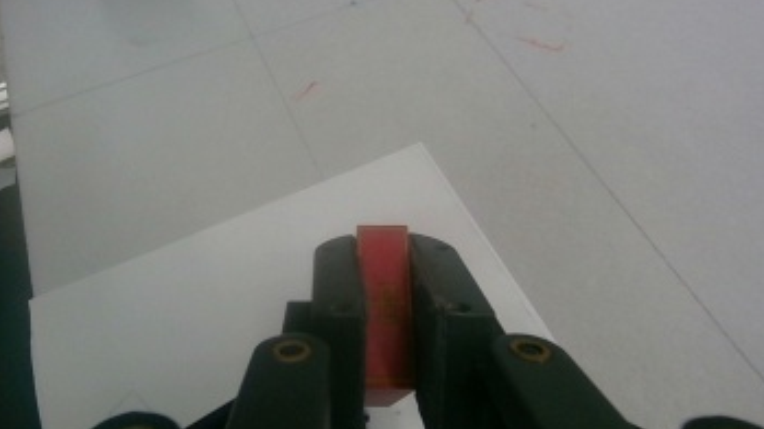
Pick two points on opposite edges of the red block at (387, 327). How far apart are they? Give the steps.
Actual size ≈ 3.9 cm
Endpoints: (382, 227), (392, 402)
Size in pixels = √((392 - 382)² + (402 - 227)²) = 175 px
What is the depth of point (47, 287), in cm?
16.1
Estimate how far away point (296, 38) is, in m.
0.209
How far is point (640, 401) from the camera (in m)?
0.137
